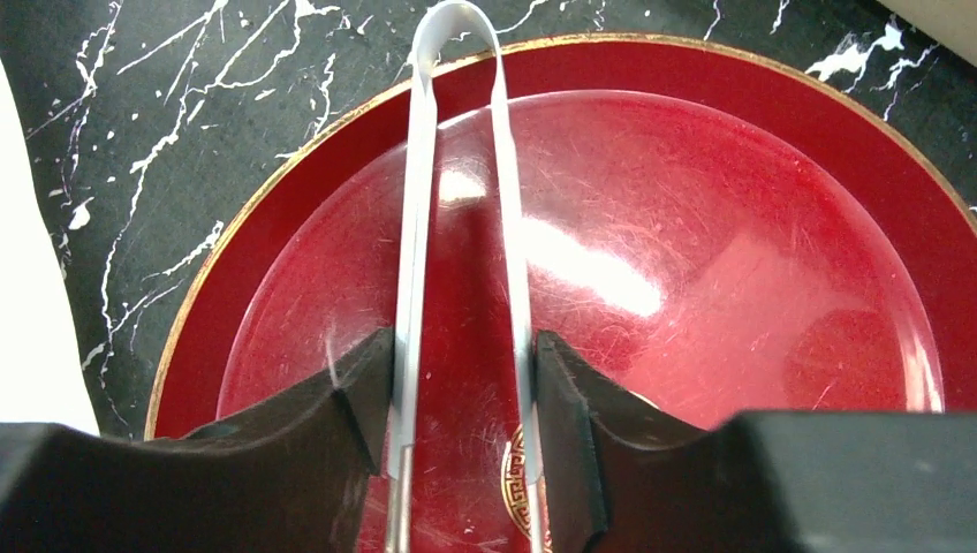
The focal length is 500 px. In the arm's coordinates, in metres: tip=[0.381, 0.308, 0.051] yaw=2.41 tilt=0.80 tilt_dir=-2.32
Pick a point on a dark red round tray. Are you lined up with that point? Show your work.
Dark red round tray: at (751, 236)
Spot straight below the gripper: (464, 324)
Error right in the picture ≈ 0.104 m
Error up in the picture ≈ 0.031 m
Picture right, in the arm's axes = (cos(yaw), sin(yaw)) = (cos(2.41), sin(2.41)) = (-0.744, 0.668)
Picture up, in the arm's axes = (-sin(yaw), cos(yaw)) = (-0.668, -0.744)
Move = error right × picture right + error up × picture up = 0.104 × (-0.744, 0.668) + 0.031 × (-0.668, -0.744) = (-0.098, 0.046) m
Target = tip + move = (0.381, 0.308) + (-0.098, 0.046) = (0.283, 0.354) m
Length of the move = √((-0.098)² + 0.046²) = 0.108 m
Lined up (within 0.02 m)? 0.108 ≥ 0.02, so no
